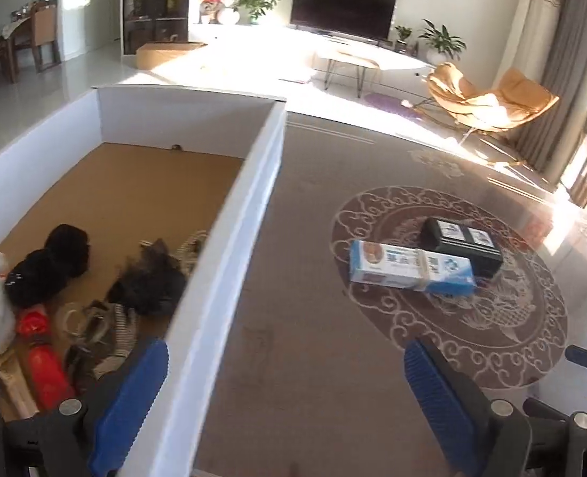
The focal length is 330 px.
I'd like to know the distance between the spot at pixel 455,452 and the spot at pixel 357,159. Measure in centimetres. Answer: Approximately 49.0 cm.
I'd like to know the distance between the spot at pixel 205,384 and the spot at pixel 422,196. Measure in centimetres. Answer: Approximately 39.1 cm.
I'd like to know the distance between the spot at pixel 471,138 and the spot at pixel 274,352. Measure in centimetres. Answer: Approximately 247.6 cm.
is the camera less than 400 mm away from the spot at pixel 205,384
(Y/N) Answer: Y.
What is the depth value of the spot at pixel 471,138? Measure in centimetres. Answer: Approximately 213.8 cm.
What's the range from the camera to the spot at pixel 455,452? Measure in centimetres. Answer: Approximately 6.3 cm.
